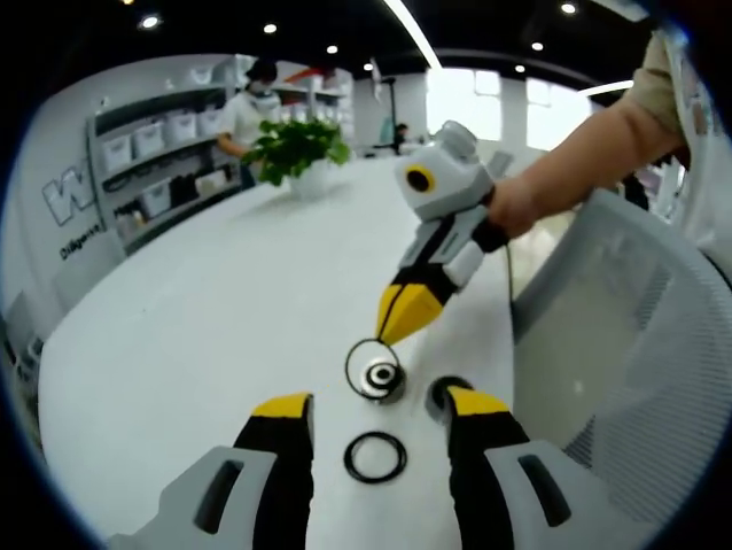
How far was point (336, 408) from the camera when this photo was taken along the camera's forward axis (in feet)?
0.631

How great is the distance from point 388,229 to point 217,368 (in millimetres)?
406

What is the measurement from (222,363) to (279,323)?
0.298 feet

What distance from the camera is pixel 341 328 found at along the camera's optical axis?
0.904ft

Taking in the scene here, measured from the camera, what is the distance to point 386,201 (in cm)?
67.5

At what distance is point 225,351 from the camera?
0.252 meters

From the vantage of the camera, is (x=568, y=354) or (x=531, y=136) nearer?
(x=568, y=354)

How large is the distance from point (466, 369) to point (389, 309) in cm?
10.8

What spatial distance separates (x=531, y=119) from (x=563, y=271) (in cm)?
518.0

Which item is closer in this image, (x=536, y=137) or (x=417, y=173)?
(x=417, y=173)

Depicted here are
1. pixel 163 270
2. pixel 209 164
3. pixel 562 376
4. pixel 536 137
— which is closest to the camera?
pixel 562 376

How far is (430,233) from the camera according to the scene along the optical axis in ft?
0.721

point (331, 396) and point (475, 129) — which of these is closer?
point (331, 396)

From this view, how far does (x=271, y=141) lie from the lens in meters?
0.656

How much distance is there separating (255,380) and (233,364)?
41 millimetres

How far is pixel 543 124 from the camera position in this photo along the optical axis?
10.278 feet

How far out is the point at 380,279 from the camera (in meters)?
0.351

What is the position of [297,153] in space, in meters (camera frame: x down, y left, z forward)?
(-0.381, 0.216, 0.679)

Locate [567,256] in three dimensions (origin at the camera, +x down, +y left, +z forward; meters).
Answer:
(-0.023, -0.229, 0.209)

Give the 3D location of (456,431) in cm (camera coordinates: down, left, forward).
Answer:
(5.6, -3.2, 7.1)

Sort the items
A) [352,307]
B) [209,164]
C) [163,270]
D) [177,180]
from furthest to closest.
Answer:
1. [209,164]
2. [177,180]
3. [163,270]
4. [352,307]

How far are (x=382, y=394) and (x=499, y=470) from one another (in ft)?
0.490

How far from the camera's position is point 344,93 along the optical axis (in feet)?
10.640
